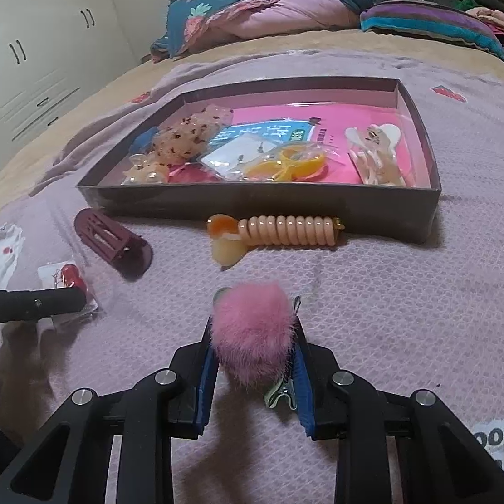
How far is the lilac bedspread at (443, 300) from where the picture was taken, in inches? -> 4.7 inches
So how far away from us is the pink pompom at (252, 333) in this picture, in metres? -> 0.094 metres
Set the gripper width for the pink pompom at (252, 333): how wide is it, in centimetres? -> 2.9 centimetres
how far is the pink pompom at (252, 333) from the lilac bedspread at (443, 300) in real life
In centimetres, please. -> 10.4 centimetres
